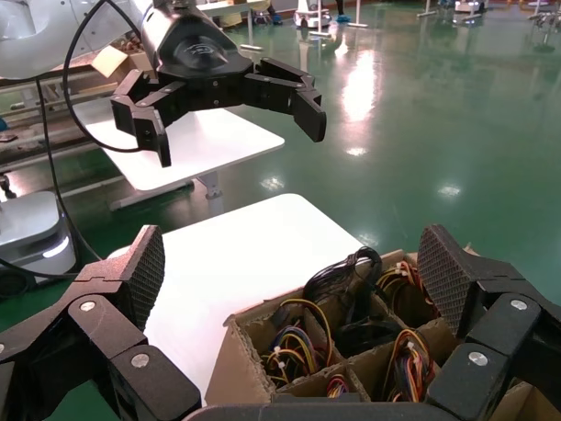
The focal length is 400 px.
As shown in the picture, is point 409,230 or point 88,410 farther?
point 409,230

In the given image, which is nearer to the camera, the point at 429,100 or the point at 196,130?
the point at 196,130

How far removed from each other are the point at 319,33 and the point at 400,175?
15.161 feet

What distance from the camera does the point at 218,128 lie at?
1.596 metres

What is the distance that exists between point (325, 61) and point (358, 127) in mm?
2095

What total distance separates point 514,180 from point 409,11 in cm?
648.8

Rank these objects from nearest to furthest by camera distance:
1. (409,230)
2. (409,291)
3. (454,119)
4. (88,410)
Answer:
1. (409,291)
2. (88,410)
3. (409,230)
4. (454,119)

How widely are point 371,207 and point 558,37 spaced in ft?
16.549

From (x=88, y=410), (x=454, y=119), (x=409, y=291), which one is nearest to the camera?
(x=409, y=291)

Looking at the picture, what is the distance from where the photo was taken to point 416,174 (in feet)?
8.387

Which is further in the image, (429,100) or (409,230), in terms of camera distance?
(429,100)

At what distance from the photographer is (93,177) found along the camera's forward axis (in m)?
2.644

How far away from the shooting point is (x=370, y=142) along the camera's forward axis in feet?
9.710

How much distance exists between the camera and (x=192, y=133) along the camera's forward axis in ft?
5.076

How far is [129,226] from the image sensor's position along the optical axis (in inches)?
85.69

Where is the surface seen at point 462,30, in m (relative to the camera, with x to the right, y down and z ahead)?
(2.687, -2.662, 6.037)

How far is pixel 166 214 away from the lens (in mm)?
2260

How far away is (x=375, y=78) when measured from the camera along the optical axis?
14.008 ft

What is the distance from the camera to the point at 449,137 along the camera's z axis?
9.806 feet

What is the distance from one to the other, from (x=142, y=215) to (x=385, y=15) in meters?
6.924

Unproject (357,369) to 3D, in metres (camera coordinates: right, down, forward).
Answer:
(0.079, 0.164, 0.413)

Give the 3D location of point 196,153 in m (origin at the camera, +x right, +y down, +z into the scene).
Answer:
(-0.295, -0.198, 1.398)

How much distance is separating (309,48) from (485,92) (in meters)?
2.588
